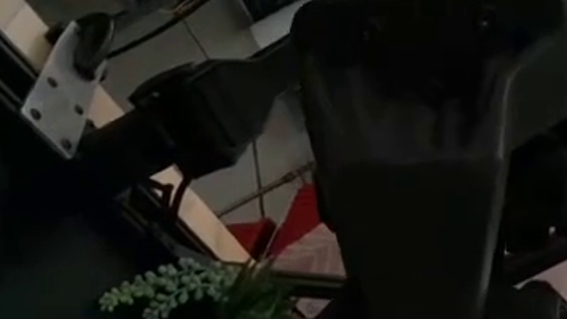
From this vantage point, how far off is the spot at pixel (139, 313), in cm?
44.1
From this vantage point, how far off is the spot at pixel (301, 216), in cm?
163.4
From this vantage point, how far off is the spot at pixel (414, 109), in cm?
8.6
